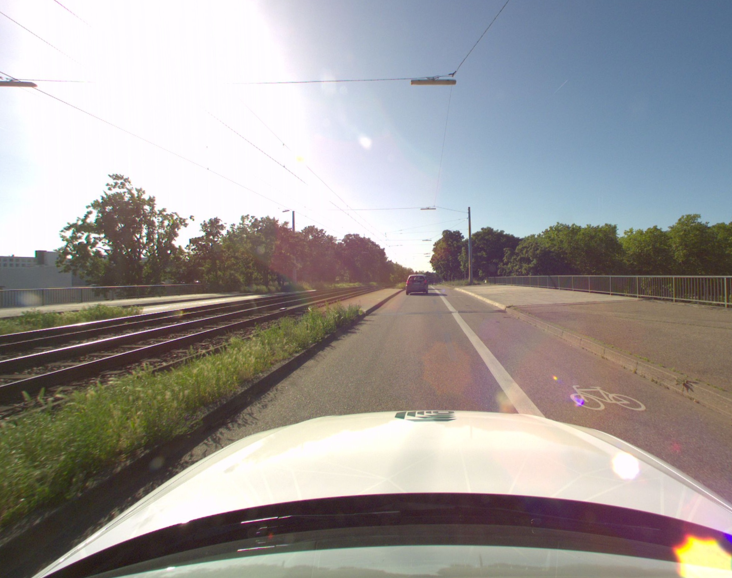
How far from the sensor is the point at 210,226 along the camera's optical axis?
54578mm

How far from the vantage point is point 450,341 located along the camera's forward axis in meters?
7.82

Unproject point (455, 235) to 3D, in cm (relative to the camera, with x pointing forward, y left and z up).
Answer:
(6711, -1741, 1004)

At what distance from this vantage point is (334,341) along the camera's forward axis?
8.62 m

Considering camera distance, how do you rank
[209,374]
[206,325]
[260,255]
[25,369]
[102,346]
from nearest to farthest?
[209,374] < [25,369] < [102,346] < [206,325] < [260,255]

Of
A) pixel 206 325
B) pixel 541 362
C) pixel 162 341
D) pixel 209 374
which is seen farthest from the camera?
pixel 206 325

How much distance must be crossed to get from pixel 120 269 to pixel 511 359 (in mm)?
62835

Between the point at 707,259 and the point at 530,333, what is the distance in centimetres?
6508

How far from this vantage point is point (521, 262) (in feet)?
143

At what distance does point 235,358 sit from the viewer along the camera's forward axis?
5488 millimetres

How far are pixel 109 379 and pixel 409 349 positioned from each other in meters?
4.66

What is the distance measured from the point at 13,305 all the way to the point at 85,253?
37315mm

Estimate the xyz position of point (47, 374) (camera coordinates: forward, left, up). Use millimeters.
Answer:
(5866, 4355, -1168)

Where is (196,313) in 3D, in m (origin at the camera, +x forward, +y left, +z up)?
(13.24, 5.51, -0.79)

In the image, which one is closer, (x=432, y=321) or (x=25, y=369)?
(x=25, y=369)

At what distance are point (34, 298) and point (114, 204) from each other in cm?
4087

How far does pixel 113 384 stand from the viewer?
4.34m

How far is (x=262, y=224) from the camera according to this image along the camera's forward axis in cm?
4244

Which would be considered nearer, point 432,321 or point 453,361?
point 453,361

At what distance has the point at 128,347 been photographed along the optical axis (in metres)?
7.86

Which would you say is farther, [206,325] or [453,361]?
[206,325]

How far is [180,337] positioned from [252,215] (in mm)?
38564

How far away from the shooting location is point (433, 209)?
36.9 meters
